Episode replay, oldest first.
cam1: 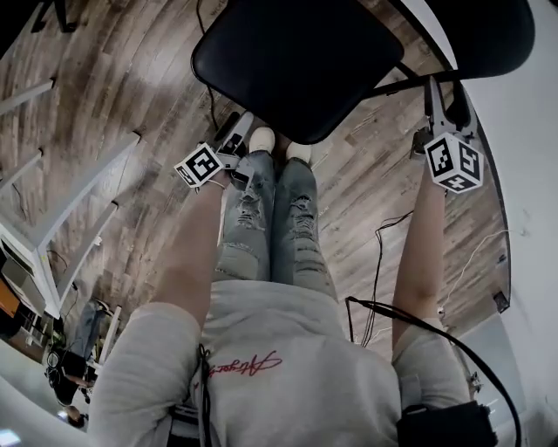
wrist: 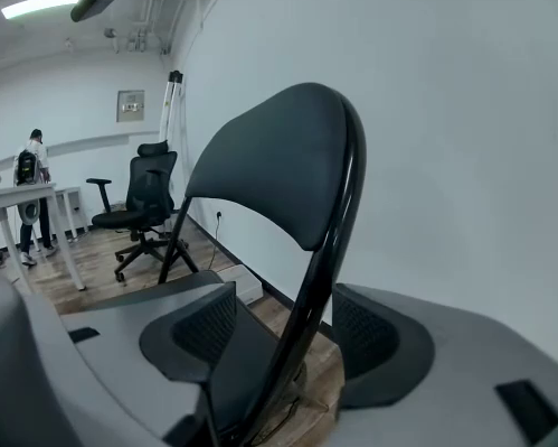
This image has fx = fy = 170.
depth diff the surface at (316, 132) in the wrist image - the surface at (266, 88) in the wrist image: -0.442 m.
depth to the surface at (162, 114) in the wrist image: 1.410 m.
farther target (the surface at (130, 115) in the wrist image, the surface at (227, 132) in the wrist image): The surface at (130, 115) in the wrist image.
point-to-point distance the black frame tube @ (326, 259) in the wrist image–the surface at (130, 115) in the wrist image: 3.415 m.
